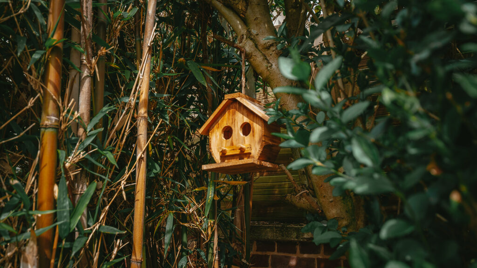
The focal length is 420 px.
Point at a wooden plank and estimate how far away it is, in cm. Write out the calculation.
Pixel: (240, 167)
Edge pixels: (202, 168), (277, 166)
Span in the image = √((277 - 202)² + (168 - 166)²) = 75 px
Actual span ≈ 19.7 cm
Distance = focal length · actual span / span in the image = 420 · 19.7 / 75 = 110.3 cm
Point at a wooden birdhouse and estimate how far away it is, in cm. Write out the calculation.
Pixel: (241, 137)
Edge pixels: (228, 95), (251, 171)
Span in the image = √((251 - 228)² + (171 - 95)²) = 79 px
Actual span ≈ 21.3 cm
Distance = focal length · actual span / span in the image = 420 · 21.3 / 79 = 113.2 cm
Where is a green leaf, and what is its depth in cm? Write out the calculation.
Pixel: (81, 205)
Edge pixels: (70, 230), (94, 182)
Span in the image = √((94 - 70)² + (230 - 182)²) = 54 px
Actual span ≈ 11.8 cm
Distance = focal length · actual span / span in the image = 420 · 11.8 / 54 = 91.8 cm
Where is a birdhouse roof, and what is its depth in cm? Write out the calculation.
Pixel: (228, 102)
Edge pixels: (199, 129), (259, 102)
Span in the image = √((259 - 199)² + (129 - 102)²) = 66 px
Actual span ≈ 18.1 cm
Distance = focal length · actual span / span in the image = 420 · 18.1 / 66 = 115.2 cm
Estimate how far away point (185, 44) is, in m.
1.447
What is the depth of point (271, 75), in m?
1.145
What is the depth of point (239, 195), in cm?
146.6
